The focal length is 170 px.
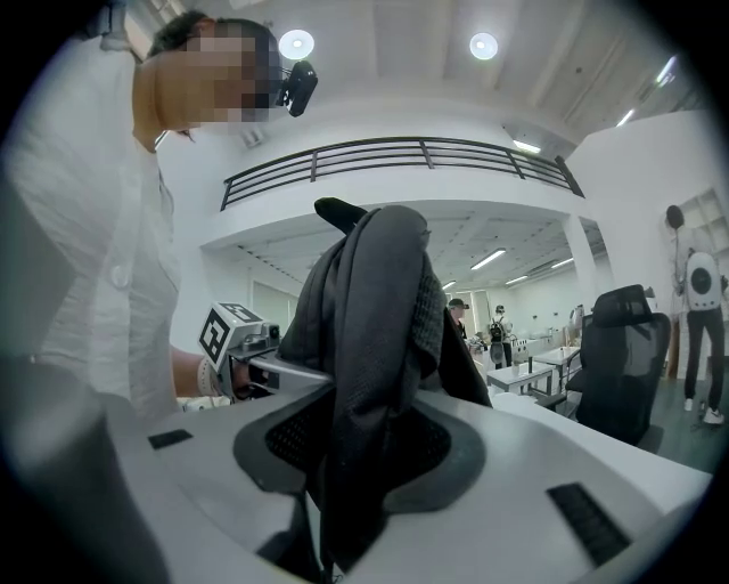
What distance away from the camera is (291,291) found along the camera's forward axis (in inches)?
168.20

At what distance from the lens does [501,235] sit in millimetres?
2655

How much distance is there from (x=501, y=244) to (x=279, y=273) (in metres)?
5.000

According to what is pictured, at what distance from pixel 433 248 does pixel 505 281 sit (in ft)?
12.655

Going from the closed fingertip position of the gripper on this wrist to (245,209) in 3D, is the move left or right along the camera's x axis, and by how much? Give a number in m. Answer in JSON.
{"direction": "left", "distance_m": 1.479}

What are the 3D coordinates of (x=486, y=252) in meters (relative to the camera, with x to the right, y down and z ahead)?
(2.782, -0.978, 3.395)

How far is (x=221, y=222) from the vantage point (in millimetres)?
1745

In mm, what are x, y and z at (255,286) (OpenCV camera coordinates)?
(-2119, -160, 2960)

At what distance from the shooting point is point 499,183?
1527mm

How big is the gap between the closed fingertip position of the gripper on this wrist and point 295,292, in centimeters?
480.9

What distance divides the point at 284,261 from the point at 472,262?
4414 millimetres

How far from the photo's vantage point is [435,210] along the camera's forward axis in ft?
5.625

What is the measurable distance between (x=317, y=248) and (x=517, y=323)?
679.0 centimetres

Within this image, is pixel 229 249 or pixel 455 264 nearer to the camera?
pixel 229 249

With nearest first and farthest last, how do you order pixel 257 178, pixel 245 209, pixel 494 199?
pixel 494 199
pixel 245 209
pixel 257 178

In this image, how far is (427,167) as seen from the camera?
5.915ft

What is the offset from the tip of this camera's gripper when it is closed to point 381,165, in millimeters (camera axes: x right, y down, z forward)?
(198, -1682, 1747)

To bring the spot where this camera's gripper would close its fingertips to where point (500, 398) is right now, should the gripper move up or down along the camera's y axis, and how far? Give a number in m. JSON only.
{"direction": "down", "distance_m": 0.529}

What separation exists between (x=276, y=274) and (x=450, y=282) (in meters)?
4.778

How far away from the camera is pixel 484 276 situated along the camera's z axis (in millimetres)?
4878

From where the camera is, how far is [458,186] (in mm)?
1548

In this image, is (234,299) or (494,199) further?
(234,299)

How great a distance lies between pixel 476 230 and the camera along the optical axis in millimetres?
2266

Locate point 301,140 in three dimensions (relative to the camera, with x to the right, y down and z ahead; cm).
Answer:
(-101.6, -242.8, 205.4)

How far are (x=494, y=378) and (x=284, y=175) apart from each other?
141.20 inches

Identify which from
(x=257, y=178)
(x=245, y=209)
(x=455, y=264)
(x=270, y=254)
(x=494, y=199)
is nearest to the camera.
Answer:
(x=494, y=199)

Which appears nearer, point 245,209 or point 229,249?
point 245,209
